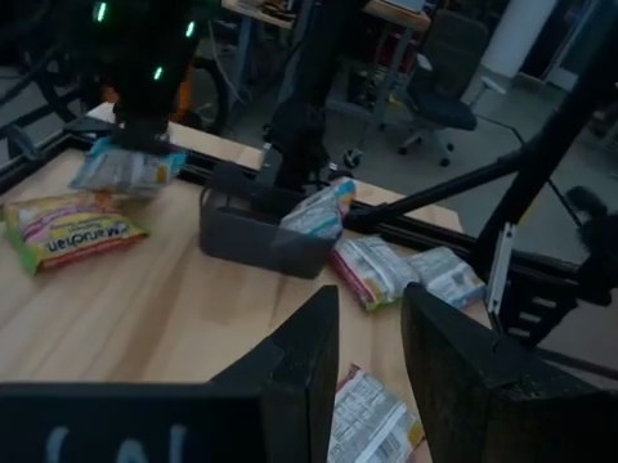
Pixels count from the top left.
Depth of the green-and-red packet at [71, 229] from the viewer? Measure in cm.
Approximately 51 cm
Taking 200 cm as the threshold, is the spot at pixel [489, 151] beyond it from the camera? Yes or no?
Yes
Say the depth of the spot at pixel [264, 35]. Measure in cm.
Approximately 317 cm
I'm trying to tell which is farther from the camera, the spot at pixel [175, 131] or the spot at pixel [313, 174].
The spot at pixel [175, 131]
Please report the distance between the lens and the spot at pixel [213, 102]. Measure in cm.
Approximately 292 cm
